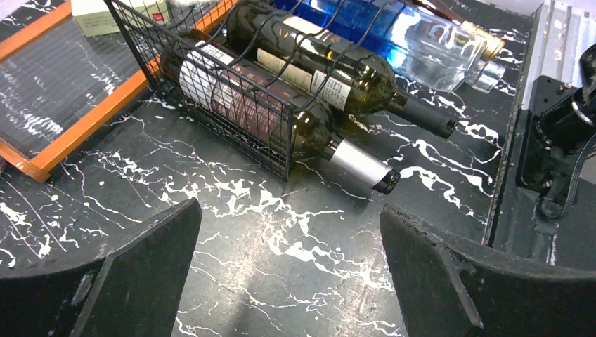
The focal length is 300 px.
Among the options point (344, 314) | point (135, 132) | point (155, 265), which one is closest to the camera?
point (155, 265)

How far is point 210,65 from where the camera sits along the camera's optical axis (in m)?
0.310

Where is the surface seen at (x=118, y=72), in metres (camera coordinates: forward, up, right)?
(0.400, 0.131, -0.231)

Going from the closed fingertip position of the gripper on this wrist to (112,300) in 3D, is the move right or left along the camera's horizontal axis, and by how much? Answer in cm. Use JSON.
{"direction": "left", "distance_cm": 4.5}

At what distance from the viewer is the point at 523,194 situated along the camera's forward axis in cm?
37.2

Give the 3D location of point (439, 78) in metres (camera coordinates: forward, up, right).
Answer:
(0.384, 0.119, 0.187)

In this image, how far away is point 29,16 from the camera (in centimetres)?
42.8

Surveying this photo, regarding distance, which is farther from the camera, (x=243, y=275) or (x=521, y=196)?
(x=521, y=196)

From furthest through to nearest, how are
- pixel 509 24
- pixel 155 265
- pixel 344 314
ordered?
1. pixel 509 24
2. pixel 344 314
3. pixel 155 265

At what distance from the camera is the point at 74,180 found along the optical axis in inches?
13.29

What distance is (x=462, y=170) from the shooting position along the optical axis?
0.378 m

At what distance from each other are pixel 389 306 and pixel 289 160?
0.593 ft

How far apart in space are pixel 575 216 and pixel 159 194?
1.611 feet

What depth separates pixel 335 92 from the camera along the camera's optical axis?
34.1cm

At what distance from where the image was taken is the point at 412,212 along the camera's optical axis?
350 mm

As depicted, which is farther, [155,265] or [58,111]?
[58,111]

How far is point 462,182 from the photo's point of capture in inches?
14.64

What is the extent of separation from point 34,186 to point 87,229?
8.5cm

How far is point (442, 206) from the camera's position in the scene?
356 mm

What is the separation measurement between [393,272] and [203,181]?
264 millimetres

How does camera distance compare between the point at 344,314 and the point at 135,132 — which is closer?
the point at 344,314

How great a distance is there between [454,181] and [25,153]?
506mm

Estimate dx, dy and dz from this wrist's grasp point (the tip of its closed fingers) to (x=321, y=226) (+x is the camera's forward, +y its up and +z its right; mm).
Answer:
(186, -43, 34)

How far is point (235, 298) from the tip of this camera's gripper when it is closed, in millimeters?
192

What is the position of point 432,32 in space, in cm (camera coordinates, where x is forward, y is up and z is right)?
(36.8, 17.0, 17.1)

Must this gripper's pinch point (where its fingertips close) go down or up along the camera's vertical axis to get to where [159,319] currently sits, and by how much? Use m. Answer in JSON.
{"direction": "down", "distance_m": 0.034}

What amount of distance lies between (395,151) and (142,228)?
1.100ft
